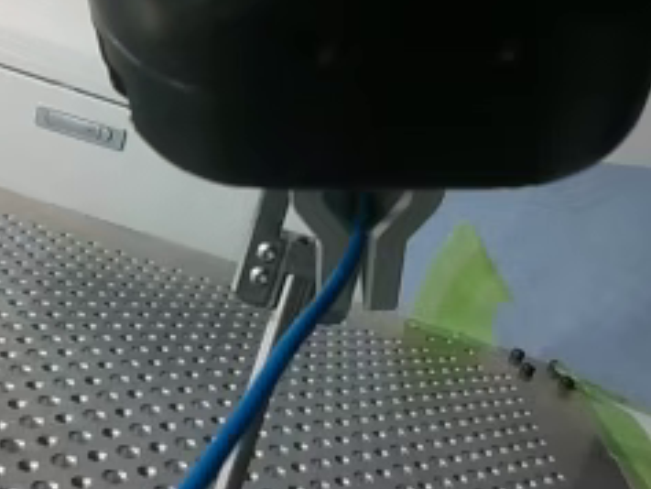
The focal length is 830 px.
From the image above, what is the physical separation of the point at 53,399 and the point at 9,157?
806 millimetres

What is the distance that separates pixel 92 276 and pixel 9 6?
91.9 centimetres

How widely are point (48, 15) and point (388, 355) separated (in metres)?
0.960

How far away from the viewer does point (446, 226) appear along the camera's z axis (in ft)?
3.174

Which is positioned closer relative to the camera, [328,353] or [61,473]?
[61,473]

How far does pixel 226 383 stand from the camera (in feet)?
1.382

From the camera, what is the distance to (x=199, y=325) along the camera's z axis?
487mm

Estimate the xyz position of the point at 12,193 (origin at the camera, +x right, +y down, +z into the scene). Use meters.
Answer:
(-0.235, -0.038, 0.620)

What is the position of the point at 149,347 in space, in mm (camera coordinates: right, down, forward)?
(-92, 54, 433)

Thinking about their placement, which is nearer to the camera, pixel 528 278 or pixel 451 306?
pixel 451 306

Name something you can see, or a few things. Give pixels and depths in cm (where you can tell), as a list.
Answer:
- blue cable (251, 407)
- small metal clip (265, 267): 22.2 cm
- thin post (240, 454)

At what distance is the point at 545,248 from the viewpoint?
954mm

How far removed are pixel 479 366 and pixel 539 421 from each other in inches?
2.97

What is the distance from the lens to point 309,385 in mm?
454

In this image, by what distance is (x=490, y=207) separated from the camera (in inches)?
39.30

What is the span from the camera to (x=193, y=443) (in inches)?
13.90

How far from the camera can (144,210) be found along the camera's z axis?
108.8cm

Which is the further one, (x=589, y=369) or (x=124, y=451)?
(x=589, y=369)
